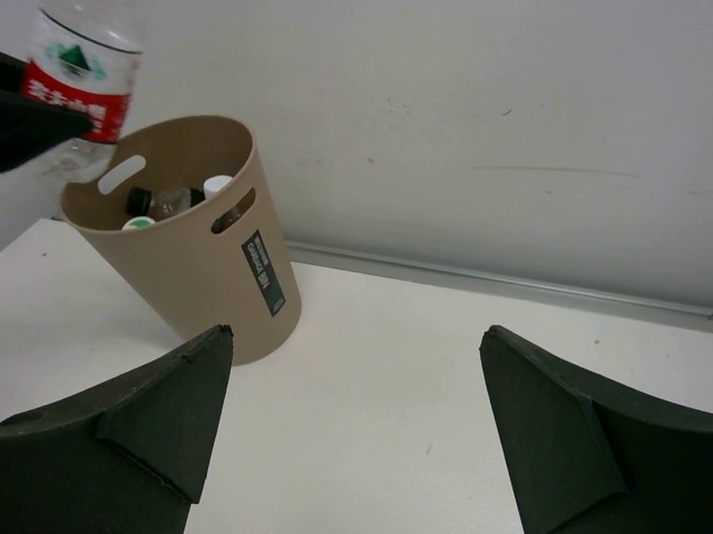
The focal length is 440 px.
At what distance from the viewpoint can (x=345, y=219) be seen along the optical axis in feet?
2.15

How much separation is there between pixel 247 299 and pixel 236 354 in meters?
0.09

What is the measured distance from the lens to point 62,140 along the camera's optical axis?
0.34m

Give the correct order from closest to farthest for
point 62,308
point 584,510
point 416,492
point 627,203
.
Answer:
point 584,510
point 416,492
point 627,203
point 62,308

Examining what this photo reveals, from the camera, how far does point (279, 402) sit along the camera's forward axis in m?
0.50

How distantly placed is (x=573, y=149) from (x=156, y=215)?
47.0cm

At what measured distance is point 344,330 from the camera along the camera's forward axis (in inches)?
21.91

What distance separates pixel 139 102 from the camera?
640 mm

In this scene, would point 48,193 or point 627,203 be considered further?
point 48,193

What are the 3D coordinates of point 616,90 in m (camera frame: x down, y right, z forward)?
(-0.171, 0.236, 0.406)

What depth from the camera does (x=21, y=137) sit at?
325 millimetres

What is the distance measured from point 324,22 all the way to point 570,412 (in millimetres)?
483

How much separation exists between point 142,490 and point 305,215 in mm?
610

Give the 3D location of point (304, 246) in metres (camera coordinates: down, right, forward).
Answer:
(-0.042, -0.096, 0.703)

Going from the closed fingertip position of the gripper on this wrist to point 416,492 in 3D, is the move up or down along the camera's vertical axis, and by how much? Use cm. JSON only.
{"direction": "down", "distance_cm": 18.8}

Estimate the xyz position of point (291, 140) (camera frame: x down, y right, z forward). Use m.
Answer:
(-0.178, -0.099, 0.589)

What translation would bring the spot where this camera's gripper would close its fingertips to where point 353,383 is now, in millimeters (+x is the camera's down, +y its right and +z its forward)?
(106, -10, 355)

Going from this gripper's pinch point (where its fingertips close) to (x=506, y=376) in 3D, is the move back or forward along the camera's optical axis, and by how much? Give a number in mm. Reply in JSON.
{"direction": "back", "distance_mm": 24}

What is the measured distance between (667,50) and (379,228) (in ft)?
1.26

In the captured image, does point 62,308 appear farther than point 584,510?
Yes

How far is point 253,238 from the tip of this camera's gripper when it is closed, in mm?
311

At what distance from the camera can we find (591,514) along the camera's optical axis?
0.08 meters

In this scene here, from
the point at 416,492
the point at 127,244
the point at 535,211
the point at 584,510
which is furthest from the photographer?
the point at 535,211

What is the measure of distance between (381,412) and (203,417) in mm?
377

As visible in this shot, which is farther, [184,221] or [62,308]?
[62,308]

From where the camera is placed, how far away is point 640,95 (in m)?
0.40

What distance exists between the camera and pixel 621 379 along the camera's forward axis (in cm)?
46.1
